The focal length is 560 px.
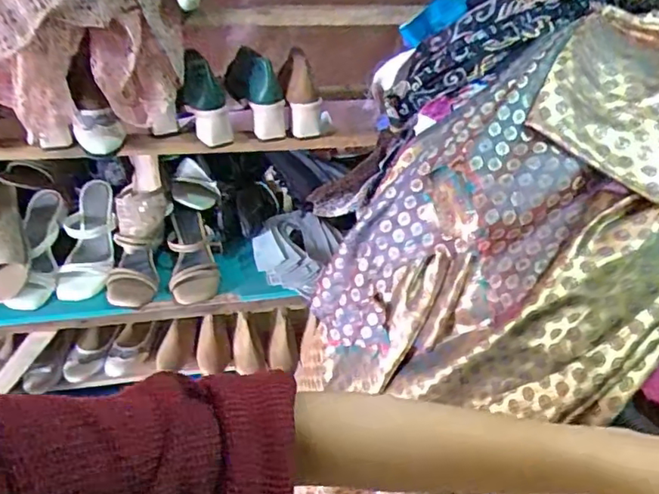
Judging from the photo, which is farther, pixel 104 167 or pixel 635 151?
pixel 104 167

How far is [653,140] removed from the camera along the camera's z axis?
60.4 centimetres

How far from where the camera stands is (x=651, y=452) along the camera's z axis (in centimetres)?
28.1

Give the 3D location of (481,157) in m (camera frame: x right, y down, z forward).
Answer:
(0.175, -0.103, 0.646)

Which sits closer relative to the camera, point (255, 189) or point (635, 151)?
point (635, 151)

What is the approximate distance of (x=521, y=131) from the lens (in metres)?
0.651

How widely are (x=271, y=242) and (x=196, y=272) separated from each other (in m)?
0.145

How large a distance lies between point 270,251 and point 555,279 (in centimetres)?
54.8

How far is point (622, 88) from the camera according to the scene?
2.116ft

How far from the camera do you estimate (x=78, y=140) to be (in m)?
0.851

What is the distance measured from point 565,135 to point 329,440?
452 millimetres

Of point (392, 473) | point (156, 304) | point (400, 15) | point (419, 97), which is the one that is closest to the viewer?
point (392, 473)

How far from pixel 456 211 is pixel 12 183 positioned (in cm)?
79.4

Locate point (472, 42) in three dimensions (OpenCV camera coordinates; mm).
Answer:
(187, -267, 731)

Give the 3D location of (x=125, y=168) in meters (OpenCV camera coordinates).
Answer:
(-0.371, -0.142, 1.017)

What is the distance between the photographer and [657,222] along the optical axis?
0.584m

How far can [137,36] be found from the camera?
74.2cm

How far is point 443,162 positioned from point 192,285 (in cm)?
51.1

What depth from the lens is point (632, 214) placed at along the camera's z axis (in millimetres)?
605

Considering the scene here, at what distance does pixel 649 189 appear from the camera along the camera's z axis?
23.27 inches

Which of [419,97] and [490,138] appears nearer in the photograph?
[490,138]

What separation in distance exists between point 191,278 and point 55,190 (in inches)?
12.08

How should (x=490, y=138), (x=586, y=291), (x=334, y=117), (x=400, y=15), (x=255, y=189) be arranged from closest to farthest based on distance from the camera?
(x=586, y=291), (x=490, y=138), (x=400, y=15), (x=255, y=189), (x=334, y=117)
